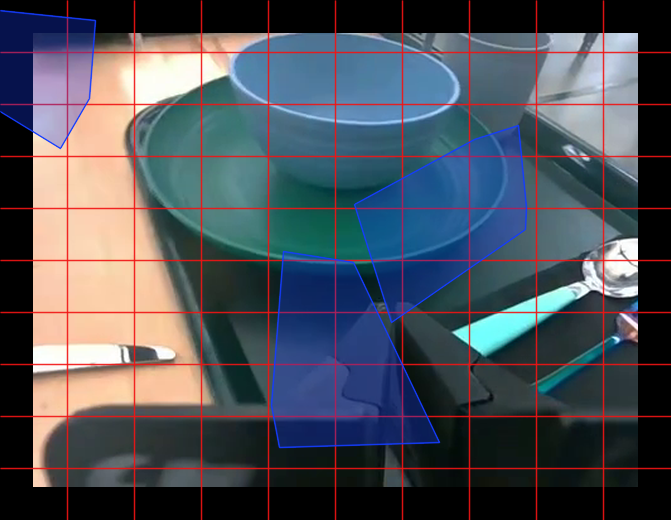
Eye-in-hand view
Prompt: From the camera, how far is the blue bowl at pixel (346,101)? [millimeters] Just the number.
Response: 330

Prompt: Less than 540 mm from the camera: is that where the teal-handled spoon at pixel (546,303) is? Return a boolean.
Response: True

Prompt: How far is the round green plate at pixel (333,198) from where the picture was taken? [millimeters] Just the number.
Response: 289

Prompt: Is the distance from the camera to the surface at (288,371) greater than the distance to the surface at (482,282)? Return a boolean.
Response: False

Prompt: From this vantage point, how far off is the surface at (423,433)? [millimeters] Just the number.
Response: 77

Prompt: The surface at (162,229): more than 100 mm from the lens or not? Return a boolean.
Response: True

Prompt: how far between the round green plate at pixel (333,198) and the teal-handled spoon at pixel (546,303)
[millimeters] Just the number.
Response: 153

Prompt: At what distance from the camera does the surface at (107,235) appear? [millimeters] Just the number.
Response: 263

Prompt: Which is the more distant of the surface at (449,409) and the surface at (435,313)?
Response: surface at (435,313)

